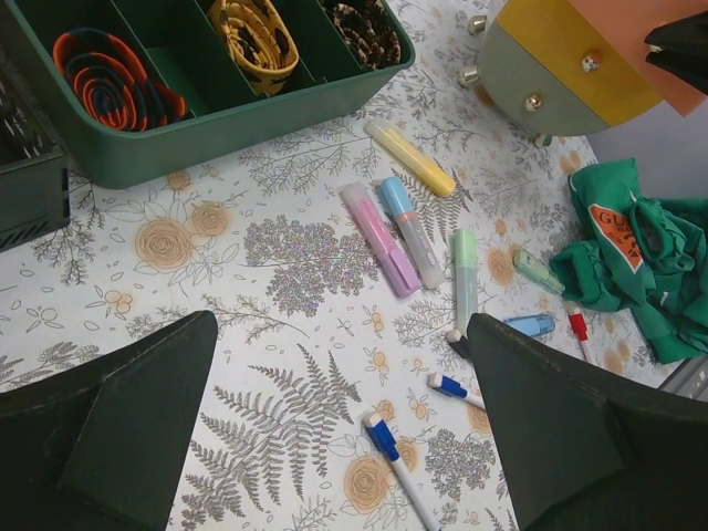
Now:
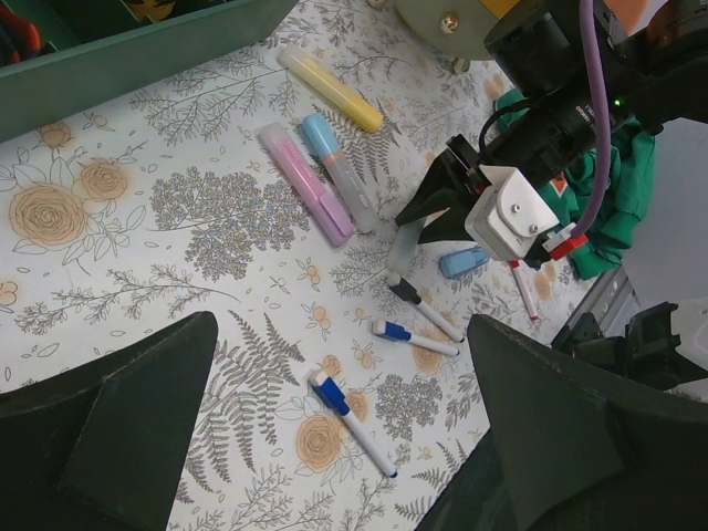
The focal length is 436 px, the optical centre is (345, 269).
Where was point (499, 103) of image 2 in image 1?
[574, 177]
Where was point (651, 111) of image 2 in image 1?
moved
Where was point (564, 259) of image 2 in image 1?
[640, 338]
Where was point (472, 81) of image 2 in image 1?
[548, 156]
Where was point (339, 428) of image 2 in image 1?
[387, 473]
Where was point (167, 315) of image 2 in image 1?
[244, 341]
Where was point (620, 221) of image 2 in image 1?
[704, 304]
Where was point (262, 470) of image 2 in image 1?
[310, 500]
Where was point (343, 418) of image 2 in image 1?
[392, 464]
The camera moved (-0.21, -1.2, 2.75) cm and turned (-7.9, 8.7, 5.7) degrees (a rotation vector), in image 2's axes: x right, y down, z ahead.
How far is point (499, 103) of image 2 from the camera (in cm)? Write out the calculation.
In image 1: (574, 177)
Lens distortion: small
Corrected for the turn = (574, 177) rotated by (7.9, -8.7, -5.7) degrees = (490, 101)
Parallax in x = 490 − 499 = -9 px, too small to triangulate
Depth ≈ 63.1 cm
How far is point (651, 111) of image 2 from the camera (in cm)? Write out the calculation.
In image 1: it moved, so can't triangulate
Depth ≈ 28.5 cm
